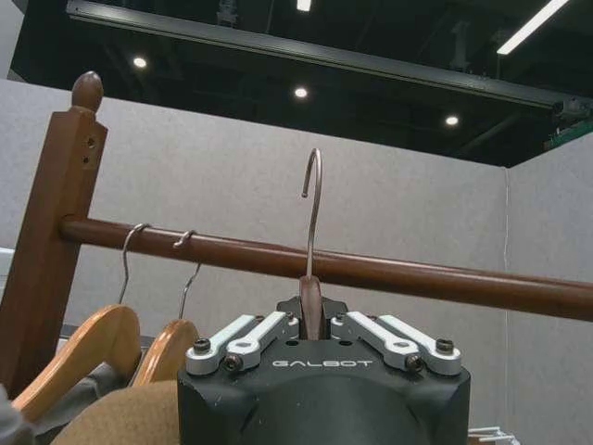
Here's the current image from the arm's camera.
Compute the depth of point (47,355) in camera coordinates. In mm, please. Roughly is fine.

approximately 329 millimeters

How much deeper does point (67,217) sit in the image than point (538,282)? In mm, please. Roughly is fine.

approximately 88 millimeters

depth of point (41,428)
In mm, please. Roughly is fine.

approximately 232 millimeters

Check whether the distance from the camera to point (107,352) is below 600 millimeters. Return a boolean.

true

Camera distance of point (51,343)? In mm, please. Roughly is fine.

approximately 333 millimeters

What distance is point (117,315) from the camera at? In mm, please. Roughly is fine.

approximately 300 millimeters

